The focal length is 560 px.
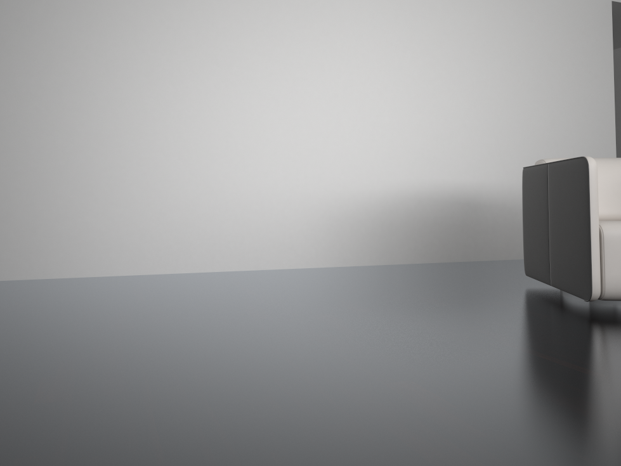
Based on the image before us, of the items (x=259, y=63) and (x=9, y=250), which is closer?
(x=9, y=250)

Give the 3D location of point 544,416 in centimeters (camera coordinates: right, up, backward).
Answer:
(51, -39, -127)

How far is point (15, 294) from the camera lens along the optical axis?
110 inches

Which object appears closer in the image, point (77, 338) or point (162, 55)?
point (77, 338)

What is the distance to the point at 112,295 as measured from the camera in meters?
2.76

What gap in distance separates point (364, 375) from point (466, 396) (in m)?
0.28

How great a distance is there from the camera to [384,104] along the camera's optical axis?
4047 millimetres

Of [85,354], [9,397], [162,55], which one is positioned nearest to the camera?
[9,397]

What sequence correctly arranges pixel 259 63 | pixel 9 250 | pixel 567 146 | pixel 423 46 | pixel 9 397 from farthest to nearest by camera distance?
pixel 567 146 > pixel 423 46 > pixel 259 63 > pixel 9 250 > pixel 9 397

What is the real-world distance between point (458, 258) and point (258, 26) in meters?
2.28

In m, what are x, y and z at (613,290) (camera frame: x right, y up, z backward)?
(1.24, -0.23, -2.35)

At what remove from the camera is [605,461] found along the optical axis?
1.06 meters

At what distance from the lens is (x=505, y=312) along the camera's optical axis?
240cm

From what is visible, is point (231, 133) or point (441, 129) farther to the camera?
point (441, 129)

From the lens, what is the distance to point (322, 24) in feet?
12.6

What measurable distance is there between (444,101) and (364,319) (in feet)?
8.30

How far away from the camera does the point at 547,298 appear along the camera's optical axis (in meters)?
2.74

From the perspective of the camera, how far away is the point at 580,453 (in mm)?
1096

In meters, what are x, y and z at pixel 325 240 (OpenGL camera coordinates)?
(0.10, -0.05, -3.94)

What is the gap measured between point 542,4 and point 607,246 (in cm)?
304

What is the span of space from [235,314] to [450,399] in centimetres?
115

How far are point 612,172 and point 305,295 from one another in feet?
5.67

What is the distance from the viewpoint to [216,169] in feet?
11.9
